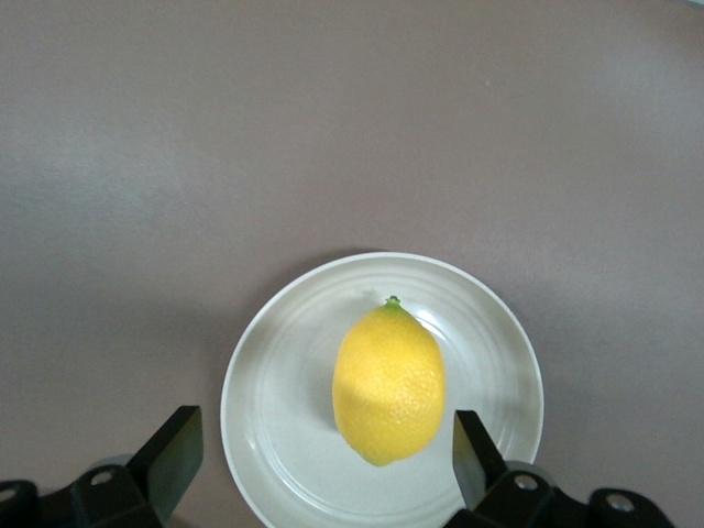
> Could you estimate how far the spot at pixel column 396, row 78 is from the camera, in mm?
272 mm.
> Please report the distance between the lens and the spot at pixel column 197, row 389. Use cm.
27.5 cm.
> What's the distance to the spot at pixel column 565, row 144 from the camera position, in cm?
28.2 cm.
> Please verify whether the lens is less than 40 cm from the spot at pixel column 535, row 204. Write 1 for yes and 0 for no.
1
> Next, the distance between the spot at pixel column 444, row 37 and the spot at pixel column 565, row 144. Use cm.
10.6 cm.
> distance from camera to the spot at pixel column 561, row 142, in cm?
28.2 cm.
